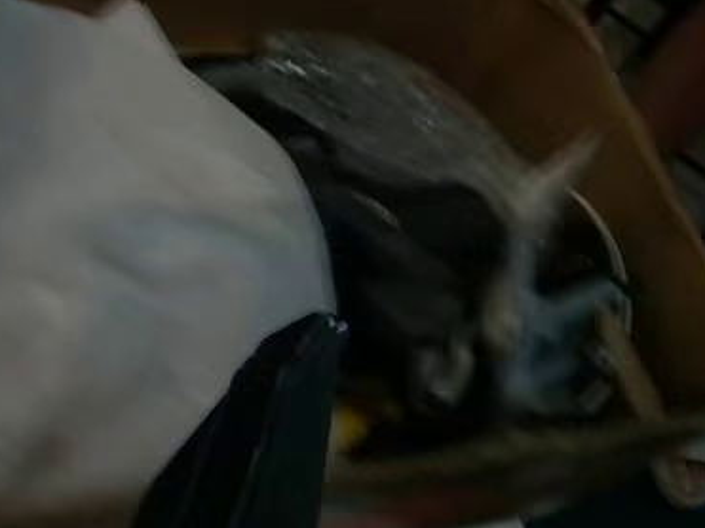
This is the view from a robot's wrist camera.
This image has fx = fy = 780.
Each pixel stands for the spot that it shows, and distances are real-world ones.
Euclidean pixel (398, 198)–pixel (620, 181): 0.13 m
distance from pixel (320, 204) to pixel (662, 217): 0.17 m
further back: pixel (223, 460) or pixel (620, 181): pixel (620, 181)
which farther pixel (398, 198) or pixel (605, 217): pixel (605, 217)
